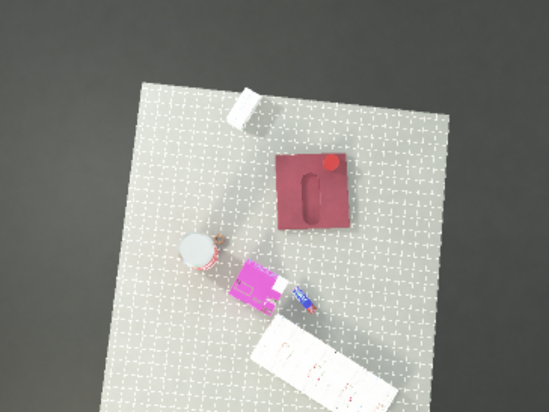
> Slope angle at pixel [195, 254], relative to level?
0°
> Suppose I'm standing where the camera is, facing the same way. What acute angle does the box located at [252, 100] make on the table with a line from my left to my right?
59°
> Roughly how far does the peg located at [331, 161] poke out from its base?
17 mm
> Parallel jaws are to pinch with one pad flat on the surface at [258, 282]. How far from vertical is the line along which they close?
26°
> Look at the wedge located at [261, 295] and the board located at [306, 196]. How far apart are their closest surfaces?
67 mm
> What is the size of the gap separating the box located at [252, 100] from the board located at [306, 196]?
72 mm
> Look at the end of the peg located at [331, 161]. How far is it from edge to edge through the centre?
24 mm
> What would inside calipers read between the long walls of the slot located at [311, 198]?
31 mm
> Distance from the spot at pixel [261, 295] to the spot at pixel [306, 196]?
181 mm
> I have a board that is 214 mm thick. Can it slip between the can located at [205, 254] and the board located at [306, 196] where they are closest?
nope
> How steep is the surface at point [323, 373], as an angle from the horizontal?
0°
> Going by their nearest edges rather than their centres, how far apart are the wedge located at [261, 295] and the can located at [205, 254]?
43 mm
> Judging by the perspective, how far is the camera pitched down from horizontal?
82°
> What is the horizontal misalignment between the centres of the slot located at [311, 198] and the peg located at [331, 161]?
68 mm
